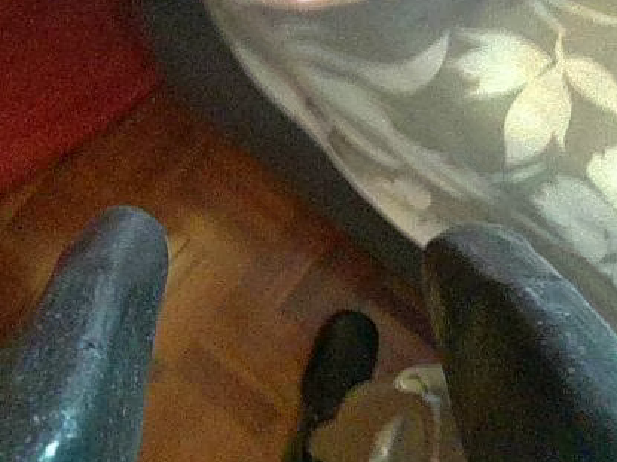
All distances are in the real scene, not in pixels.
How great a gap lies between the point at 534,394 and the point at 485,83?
0.24 m

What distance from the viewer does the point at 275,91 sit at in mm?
387

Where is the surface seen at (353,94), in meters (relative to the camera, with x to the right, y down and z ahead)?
(0.024, -0.076, 0.337)

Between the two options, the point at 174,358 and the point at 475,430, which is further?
the point at 174,358

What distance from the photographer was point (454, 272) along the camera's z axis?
3.73 inches

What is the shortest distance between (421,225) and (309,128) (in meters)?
0.10

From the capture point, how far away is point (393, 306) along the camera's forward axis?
2.226ft

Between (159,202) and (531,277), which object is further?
(159,202)

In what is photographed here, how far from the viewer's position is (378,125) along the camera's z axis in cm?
35.0

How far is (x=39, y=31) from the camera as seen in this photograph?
443mm

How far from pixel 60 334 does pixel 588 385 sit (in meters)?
0.06

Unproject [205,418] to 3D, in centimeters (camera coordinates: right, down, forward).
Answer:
(-11.1, 20.2, 64.3)

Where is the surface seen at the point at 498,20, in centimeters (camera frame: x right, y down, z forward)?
(8.5, -9.5, 27.5)

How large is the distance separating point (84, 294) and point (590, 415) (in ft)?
0.18

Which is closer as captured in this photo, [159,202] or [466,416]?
[466,416]

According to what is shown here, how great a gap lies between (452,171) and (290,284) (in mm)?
349

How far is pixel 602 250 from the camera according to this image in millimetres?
329

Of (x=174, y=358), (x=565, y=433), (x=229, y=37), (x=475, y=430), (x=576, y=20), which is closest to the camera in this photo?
(x=565, y=433)

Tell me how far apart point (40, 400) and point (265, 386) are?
618 millimetres

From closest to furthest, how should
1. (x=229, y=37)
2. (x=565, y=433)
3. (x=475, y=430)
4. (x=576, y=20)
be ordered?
(x=565, y=433) < (x=475, y=430) < (x=576, y=20) < (x=229, y=37)

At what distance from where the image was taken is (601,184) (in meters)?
0.30

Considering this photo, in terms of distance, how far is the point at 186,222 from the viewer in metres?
0.66

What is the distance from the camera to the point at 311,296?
668mm
